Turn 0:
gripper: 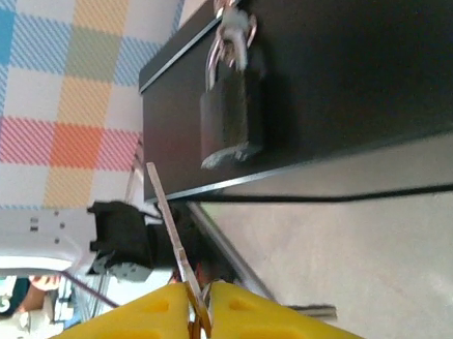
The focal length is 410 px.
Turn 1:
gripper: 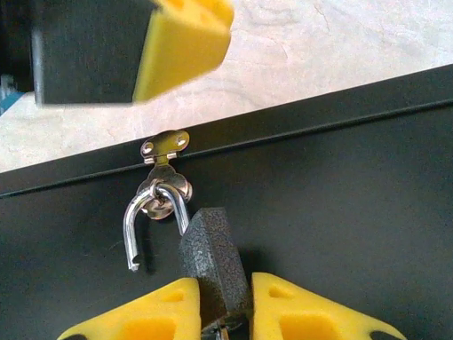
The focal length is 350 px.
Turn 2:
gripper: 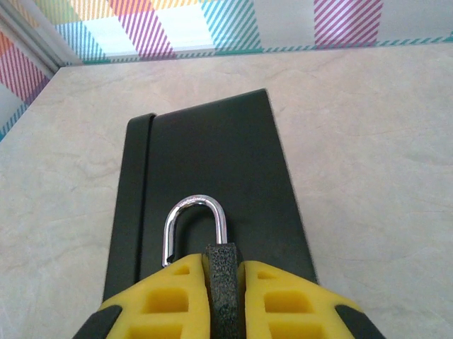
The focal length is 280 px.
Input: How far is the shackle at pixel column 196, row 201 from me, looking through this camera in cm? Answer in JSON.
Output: {"answer_cm": 11.6}
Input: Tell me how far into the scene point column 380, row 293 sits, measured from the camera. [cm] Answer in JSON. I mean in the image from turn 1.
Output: {"answer_cm": 9.1}
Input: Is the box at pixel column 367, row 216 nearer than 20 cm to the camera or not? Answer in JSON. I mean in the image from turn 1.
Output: {"answer": true}
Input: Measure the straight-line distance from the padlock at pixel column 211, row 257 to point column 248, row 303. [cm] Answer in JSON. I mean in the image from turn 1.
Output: {"answer_cm": 1.4}
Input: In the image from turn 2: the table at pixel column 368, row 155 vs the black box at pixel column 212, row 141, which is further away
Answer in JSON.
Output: {"answer": "table"}
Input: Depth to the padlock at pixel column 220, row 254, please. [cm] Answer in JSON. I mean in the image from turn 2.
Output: {"answer_cm": 7.8}
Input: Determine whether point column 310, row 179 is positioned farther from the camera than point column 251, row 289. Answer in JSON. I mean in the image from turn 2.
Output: {"answer": true}
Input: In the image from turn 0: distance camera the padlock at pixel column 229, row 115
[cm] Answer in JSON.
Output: {"answer_cm": 14.2}
